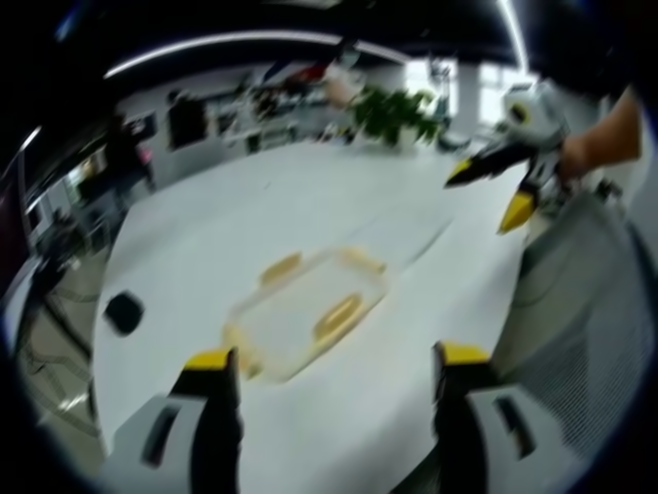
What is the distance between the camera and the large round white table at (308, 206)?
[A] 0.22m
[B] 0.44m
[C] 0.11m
[B]
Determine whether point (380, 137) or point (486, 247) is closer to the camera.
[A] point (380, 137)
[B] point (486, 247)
[B]
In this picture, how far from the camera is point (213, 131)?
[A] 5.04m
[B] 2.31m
[B]
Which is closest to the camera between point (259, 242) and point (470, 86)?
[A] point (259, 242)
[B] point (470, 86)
[A]
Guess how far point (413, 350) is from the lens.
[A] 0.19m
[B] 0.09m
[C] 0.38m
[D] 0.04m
[A]
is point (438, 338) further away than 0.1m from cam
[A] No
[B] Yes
[B]
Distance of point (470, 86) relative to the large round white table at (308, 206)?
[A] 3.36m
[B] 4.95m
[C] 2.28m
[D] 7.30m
[B]
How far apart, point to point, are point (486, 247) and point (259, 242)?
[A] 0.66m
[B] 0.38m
[B]
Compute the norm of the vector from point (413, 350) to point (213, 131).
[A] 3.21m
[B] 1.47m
[A]
